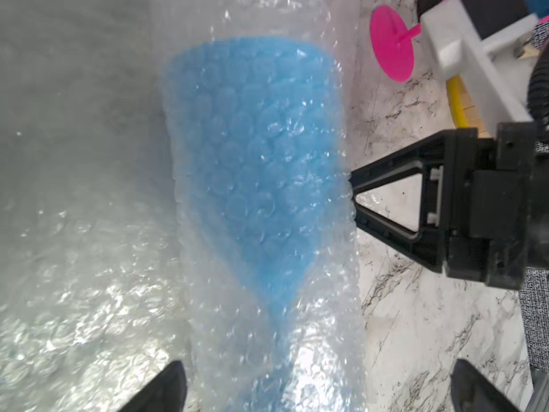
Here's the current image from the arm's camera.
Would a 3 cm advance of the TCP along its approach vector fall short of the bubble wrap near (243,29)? Yes
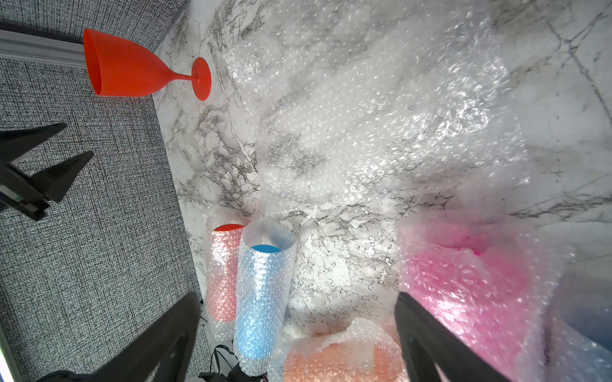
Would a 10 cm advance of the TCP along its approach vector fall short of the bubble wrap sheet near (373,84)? Yes
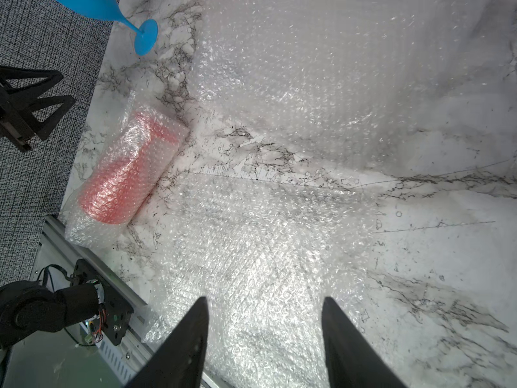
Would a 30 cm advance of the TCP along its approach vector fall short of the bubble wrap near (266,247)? No
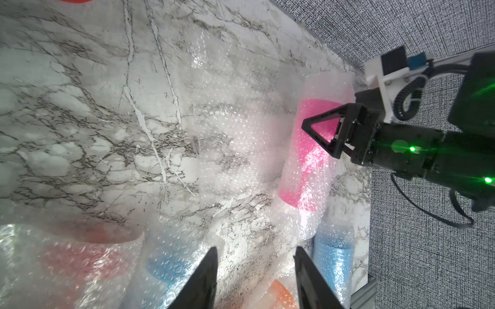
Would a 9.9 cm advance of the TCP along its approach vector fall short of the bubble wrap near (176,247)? No
